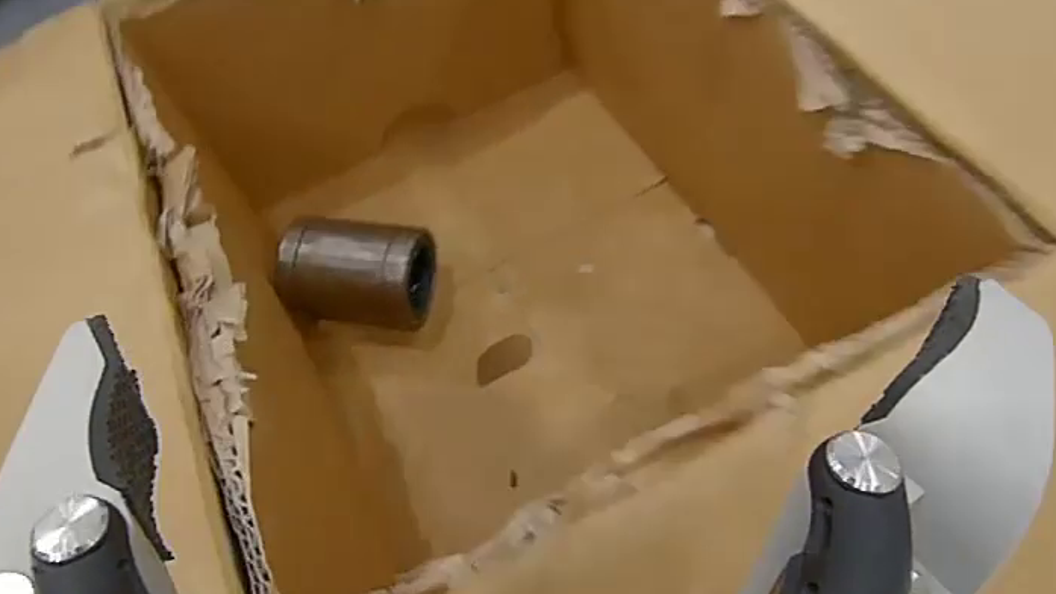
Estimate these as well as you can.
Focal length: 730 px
Query: Ignoring horizontal offset, is the box at (706, 103) down or up from the metal cylinder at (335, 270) in the frame?
Result: up
Query: In this photo, with respect to the metal cylinder, does the box at (706, 103) appear left or right?
Result: right
Query: With the gripper camera view in mind, would the metal cylinder be wider than 10 cm? Reply YES or NO.
Result: NO
